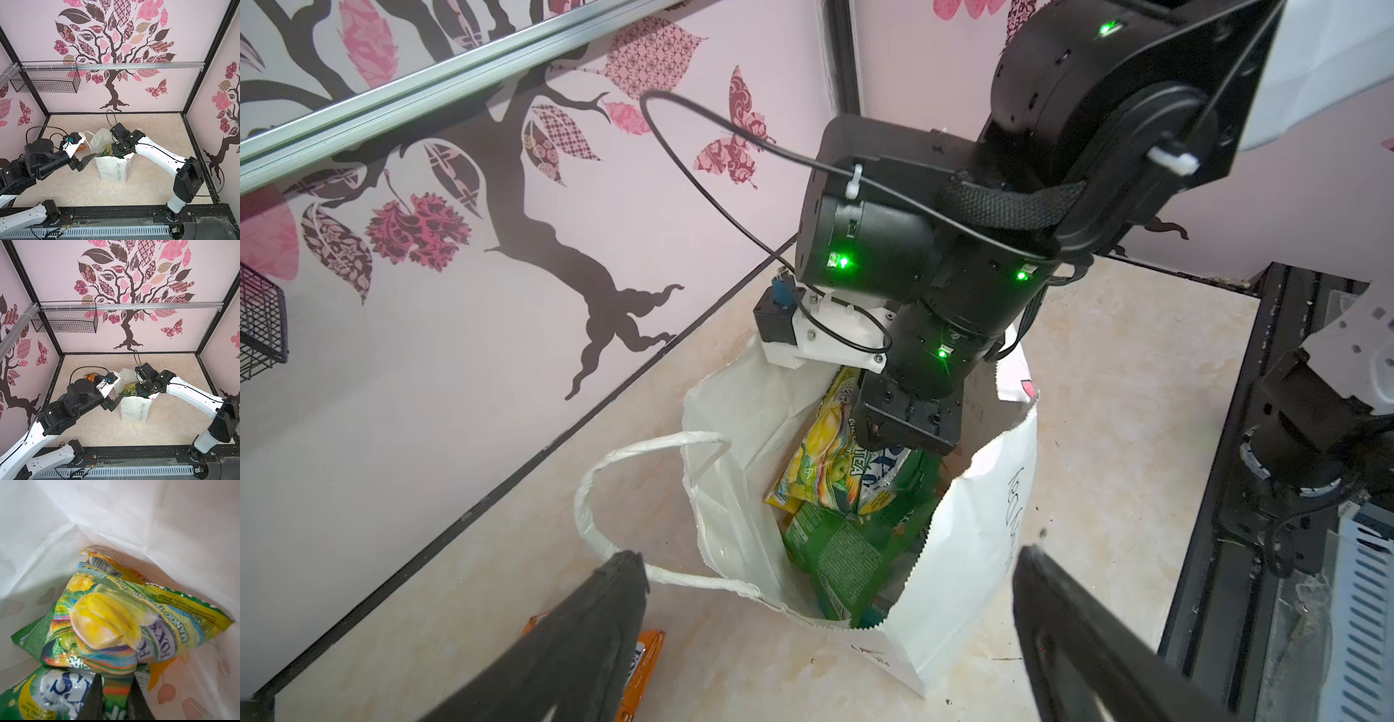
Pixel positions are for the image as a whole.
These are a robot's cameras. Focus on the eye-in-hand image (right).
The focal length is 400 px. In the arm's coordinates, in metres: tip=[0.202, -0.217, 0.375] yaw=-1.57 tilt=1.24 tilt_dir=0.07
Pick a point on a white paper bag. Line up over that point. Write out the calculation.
White paper bag: at (976, 550)
Going straight down, the gripper lands at: (909, 712)
Gap right in the picture: about 0.060 m
Gap up in the picture: about 0.054 m
Picture right, in the arm's axes = (cos(yaw), sin(yaw)) = (cos(-1.57), sin(-1.57)) = (0.001, -1.000)
Picture up, in the arm's axes = (-sin(yaw), cos(yaw)) = (1.000, 0.001)
Move = gap right * picture right + gap up * picture up = 0.060 * (0.001, -1.000) + 0.054 * (1.000, 0.001) = (0.054, -0.060) m
New position = tip + move = (0.202, -0.217) + (0.054, -0.060) = (0.256, -0.277) m
Distance to move = sqrt(0.054^2 + (-0.060)^2) = 0.081 m
Lined up before moving (within 0.02 m)? 0.081 >= 0.02, so no
